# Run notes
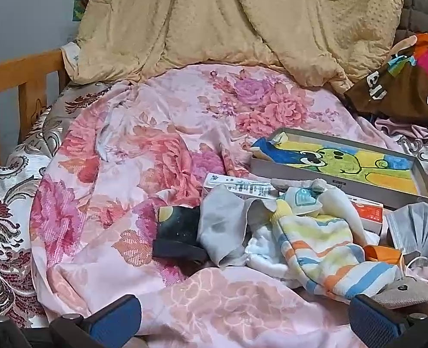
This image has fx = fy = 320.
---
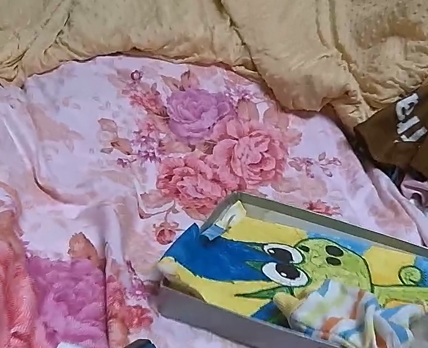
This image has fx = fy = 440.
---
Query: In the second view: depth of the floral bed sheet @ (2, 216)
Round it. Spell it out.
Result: thirty-four centimetres
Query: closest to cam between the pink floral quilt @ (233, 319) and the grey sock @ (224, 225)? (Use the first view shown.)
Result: the pink floral quilt
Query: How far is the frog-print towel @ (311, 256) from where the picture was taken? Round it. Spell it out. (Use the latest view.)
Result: fifty-two centimetres
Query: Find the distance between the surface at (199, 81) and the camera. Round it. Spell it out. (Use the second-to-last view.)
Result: ninety centimetres
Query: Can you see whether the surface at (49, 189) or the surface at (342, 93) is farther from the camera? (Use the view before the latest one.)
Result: the surface at (342, 93)
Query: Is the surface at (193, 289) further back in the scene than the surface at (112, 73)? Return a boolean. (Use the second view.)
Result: false
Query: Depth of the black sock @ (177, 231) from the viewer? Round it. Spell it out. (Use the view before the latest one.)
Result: thirty-two centimetres
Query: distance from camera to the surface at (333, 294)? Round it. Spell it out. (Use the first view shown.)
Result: twenty-three centimetres
